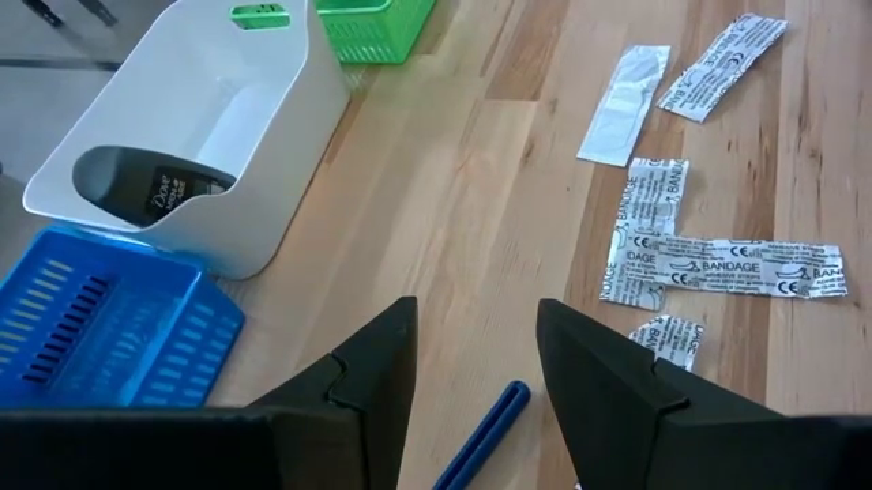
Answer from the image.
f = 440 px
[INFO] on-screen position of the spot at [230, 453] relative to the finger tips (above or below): Below
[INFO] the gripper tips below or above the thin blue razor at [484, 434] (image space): Above
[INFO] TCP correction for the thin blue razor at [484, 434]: Right 1.0 centimetres / down 9.4 centimetres
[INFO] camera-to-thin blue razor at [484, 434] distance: 20.2 centimetres
